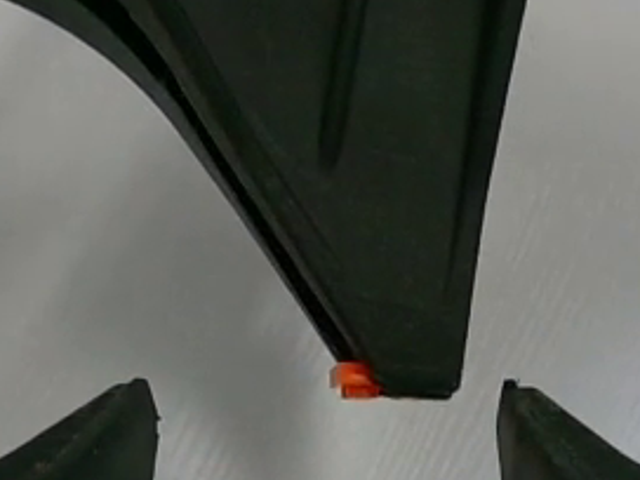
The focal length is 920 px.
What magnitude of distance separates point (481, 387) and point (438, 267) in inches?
9.51

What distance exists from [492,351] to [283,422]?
89 millimetres

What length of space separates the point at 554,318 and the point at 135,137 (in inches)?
7.40

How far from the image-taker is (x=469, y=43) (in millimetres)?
141

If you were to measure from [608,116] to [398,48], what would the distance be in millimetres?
296

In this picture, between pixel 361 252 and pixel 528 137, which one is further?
pixel 528 137

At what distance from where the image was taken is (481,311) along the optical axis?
1.229 ft

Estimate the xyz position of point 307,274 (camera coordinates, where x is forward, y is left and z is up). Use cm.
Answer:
(13.4, 0.2, -0.5)

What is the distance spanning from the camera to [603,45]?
1.385 ft

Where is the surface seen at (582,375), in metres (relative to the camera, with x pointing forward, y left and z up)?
(0.370, -0.107, -0.055)

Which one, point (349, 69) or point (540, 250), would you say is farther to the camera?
point (540, 250)

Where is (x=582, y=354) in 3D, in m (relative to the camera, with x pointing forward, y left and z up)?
(0.373, -0.108, -0.047)

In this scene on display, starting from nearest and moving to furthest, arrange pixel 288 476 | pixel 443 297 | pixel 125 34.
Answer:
pixel 443 297, pixel 125 34, pixel 288 476

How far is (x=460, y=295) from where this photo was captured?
0.13 metres

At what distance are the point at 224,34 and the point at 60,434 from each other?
62 mm

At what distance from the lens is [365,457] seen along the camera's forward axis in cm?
35.1

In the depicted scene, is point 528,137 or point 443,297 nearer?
point 443,297

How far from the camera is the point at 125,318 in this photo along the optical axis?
0.36m

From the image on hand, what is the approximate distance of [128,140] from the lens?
384mm

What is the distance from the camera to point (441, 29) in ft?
0.46

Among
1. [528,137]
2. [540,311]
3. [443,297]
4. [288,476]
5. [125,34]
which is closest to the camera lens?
[443,297]

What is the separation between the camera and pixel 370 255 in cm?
13.3

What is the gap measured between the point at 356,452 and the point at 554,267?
0.12 meters
